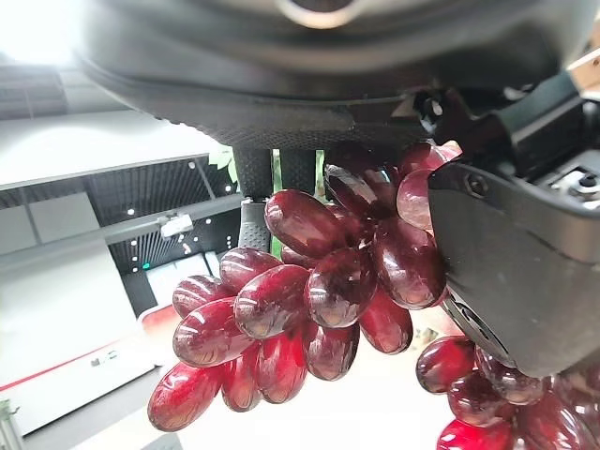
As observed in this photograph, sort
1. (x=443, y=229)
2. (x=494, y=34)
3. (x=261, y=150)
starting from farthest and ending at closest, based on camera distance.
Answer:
1. (x=261, y=150)
2. (x=443, y=229)
3. (x=494, y=34)

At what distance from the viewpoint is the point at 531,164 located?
54 mm

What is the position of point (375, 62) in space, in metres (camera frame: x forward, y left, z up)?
(0.048, -0.010, 0.029)

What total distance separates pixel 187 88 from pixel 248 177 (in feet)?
0.223

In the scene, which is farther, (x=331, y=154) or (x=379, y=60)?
(x=331, y=154)

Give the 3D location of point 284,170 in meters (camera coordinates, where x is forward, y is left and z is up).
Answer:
(0.124, 0.013, 0.028)

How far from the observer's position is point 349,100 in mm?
58

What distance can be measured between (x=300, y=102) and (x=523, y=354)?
0.083 meters

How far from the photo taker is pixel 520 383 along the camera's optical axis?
10.5 centimetres

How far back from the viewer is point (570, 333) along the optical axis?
0.063m

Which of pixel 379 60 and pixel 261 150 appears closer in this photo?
pixel 379 60

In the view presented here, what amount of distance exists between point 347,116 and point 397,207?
1.62 inches

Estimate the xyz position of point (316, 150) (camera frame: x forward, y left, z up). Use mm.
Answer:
(117, -1, 35)

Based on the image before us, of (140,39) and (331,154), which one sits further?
(331,154)

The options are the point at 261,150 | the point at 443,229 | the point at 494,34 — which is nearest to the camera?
the point at 494,34

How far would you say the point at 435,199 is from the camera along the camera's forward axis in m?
0.074

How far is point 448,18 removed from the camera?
4.2 centimetres

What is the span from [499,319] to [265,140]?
0.082m

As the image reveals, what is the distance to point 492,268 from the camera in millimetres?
66

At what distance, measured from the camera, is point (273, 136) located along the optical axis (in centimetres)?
8.6

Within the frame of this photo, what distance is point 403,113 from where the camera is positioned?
2.79 inches

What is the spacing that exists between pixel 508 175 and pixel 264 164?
0.090 metres

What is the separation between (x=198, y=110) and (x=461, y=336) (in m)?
0.145
